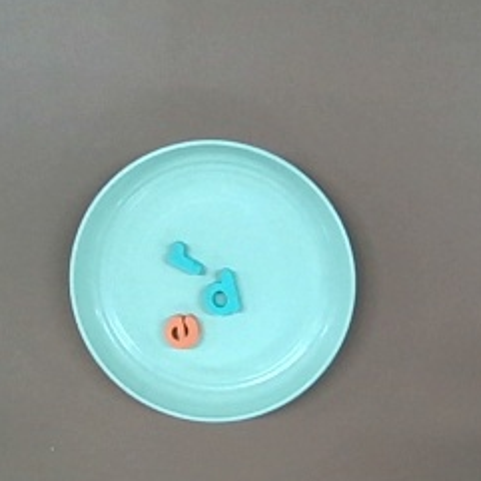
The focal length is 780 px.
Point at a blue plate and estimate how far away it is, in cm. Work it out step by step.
Location: (230, 212)
Endpoints: (70, 281), (354, 281)
Size in pixels = 354 - 70 = 284 px
True size: about 19.8 cm
Depth = focal length * true size / size in pixels = 780 * 19.8 / 284 = 54.4 cm
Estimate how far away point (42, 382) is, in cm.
58.1
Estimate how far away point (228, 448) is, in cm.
58.9
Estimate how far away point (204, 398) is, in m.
0.568
